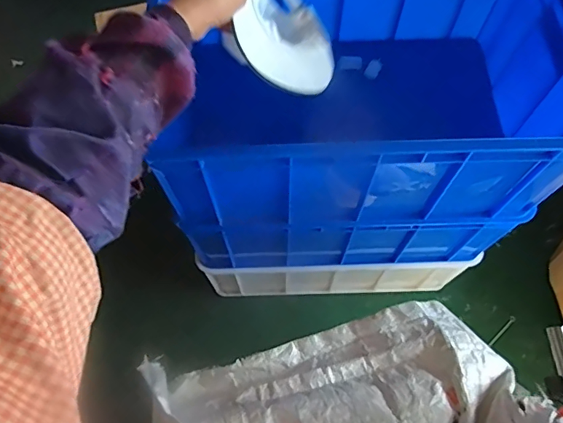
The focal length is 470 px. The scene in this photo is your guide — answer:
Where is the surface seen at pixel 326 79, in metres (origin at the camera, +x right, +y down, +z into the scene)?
(0.058, -0.170, 0.599)

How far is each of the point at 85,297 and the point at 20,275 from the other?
0.229ft

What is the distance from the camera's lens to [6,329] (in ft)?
0.767

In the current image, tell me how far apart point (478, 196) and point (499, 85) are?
0.265 meters

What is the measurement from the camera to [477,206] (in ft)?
2.452

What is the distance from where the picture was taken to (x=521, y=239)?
125.3 centimetres

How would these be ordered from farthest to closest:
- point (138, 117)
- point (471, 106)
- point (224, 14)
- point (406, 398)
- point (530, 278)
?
point (530, 278) > point (471, 106) > point (406, 398) > point (224, 14) > point (138, 117)

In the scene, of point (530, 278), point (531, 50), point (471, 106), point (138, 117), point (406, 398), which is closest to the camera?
point (138, 117)

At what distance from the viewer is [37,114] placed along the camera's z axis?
351mm

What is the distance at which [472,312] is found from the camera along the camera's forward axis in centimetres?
121.1

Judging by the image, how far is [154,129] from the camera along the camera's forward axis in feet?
1.393

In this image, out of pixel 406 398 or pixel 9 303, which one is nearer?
pixel 9 303

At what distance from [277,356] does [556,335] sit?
0.303m

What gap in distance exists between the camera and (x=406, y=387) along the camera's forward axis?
546 millimetres

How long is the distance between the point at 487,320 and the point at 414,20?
758 mm

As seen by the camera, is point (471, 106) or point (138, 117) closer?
point (138, 117)

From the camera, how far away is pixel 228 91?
94.3 cm

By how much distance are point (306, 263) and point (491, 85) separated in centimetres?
50.3

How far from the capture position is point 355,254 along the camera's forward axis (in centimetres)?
98.1

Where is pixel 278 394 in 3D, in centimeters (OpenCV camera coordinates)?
(-0.3, 20.8, 55.4)

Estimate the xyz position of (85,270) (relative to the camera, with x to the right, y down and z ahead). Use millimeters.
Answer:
(-130, 39, 319)

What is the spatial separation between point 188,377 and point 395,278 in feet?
2.267

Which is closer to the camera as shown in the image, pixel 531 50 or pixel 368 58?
pixel 531 50
